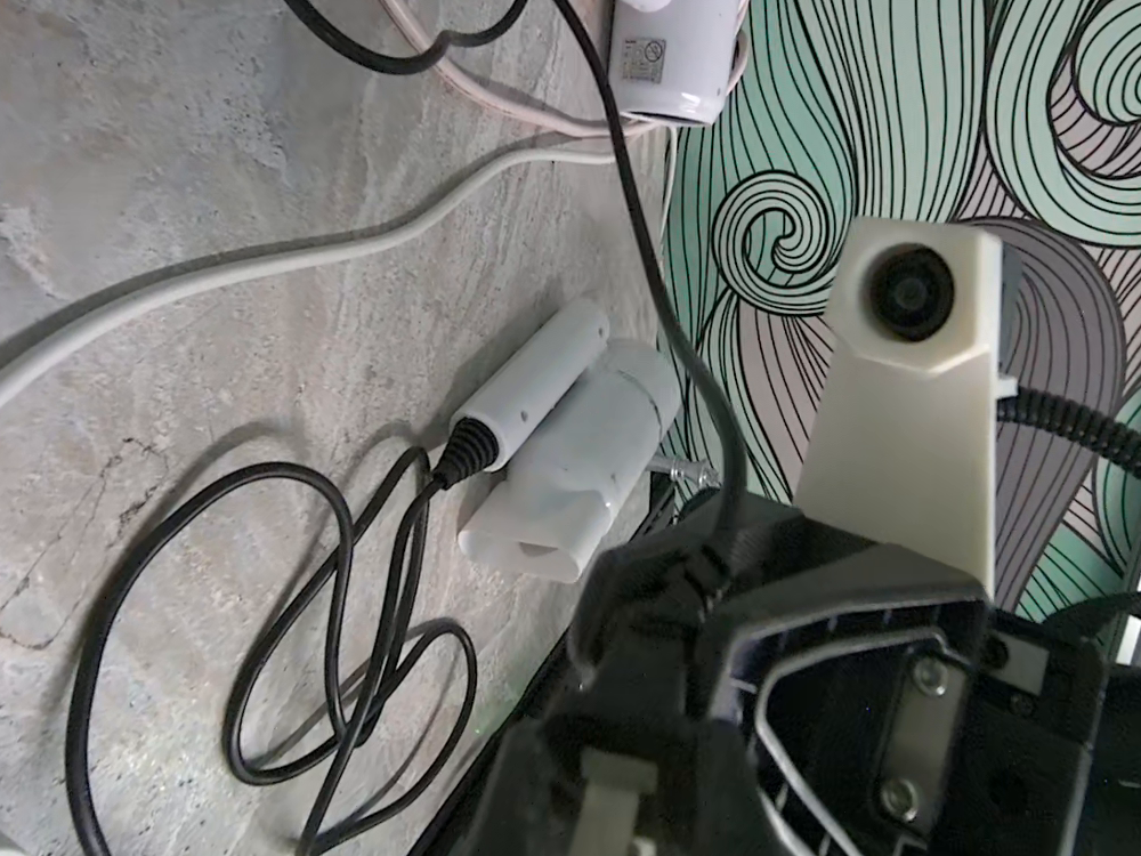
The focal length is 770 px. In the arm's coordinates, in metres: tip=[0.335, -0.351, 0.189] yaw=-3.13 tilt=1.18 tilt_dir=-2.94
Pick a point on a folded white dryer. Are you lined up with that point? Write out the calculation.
Folded white dryer: at (573, 451)
Going straight down, the gripper lands at: (618, 750)
Gap right in the picture ≈ 0.258 m (measured in the arm's xy plane; from this camera angle, the point appears left of the landing spot)
Gap up in the picture ≈ -0.104 m (measured in the arm's xy plane; from this camera angle, the point appears above the landing spot)
Picture right, in the arm's axes = (cos(yaw), sin(yaw)) = (cos(-3.13), sin(-3.13)) = (-1.000, -0.012)
Picture up, in the arm's axes = (-sin(yaw), cos(yaw)) = (0.012, -1.000)
Move = gap right × picture right + gap up × picture up = 0.258 × (-1.000, -0.012) + (-0.104) × (0.012, -1.000) = (-0.259, 0.101) m
New position = tip + move = (0.335, -0.351) + (-0.259, 0.101) = (0.076, -0.250) m
Length of the move = √((-0.259)² + 0.101²) = 0.278 m
Lined up (within 0.02 m)? 0.278 ≥ 0.02, so no
